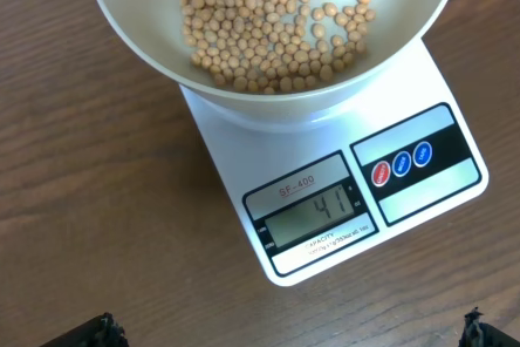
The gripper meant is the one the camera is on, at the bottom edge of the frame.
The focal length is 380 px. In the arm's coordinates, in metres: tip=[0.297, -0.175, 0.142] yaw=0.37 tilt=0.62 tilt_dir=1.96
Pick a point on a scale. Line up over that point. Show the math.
Scale: pixel (340, 178)
Where the gripper would land: (294, 301)
Offset right in the image ≈ 0.027 m
Offset up in the image ≈ 0.074 m
Image right, in the arm's axes = (cos(yaw), sin(yaw)) = (cos(0.37), sin(0.37)) = (0.932, 0.362)
Image up, in the arm's axes = (-sin(yaw), cos(yaw)) = (-0.362, 0.932)
Move = offset right × image right + offset up × image up = 0.027 × (0.932, 0.362) + 0.074 × (-0.362, 0.932) = (-0.002, 0.079) m
Goal = tip + move = (0.297, -0.175) + (-0.002, 0.079) = (0.295, -0.096) m
Distance to move = √((-0.002)² + 0.079²) = 0.079 m
Lined up to begin with (within 0.02 m)? 0.079 ≥ 0.02, so no
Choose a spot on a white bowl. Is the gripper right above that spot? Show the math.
White bowl: pixel (144, 19)
Where the gripper would land: (294, 301)
Offset right in the image ≈ -0.080 m
Offset up in the image ≈ 0.146 m
Image right, in the arm's axes = (cos(yaw), sin(yaw)) = (cos(0.37), sin(0.37)) = (0.932, 0.362)
Image up, in the arm's axes = (-sin(yaw), cos(yaw)) = (-0.362, 0.932)
Move = offset right × image right + offset up × image up = -0.080 × (0.932, 0.362) + 0.146 × (-0.362, 0.932) = (-0.127, 0.107) m
Goal = tip + move = (0.297, -0.175) + (-0.127, 0.107) = (0.170, -0.068) m
Distance to move = √((-0.127)² + 0.107²) = 0.166 m
Lined up (within 0.02 m)? 0.166 ≥ 0.02, so no
